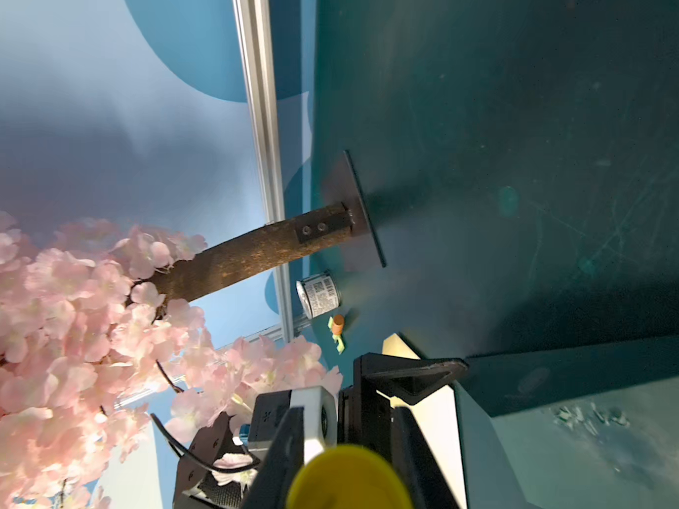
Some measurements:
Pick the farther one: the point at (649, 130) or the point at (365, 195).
the point at (365, 195)
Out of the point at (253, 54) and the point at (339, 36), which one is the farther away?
the point at (253, 54)
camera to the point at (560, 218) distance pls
17.6 cm
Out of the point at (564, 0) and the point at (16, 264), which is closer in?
the point at (564, 0)
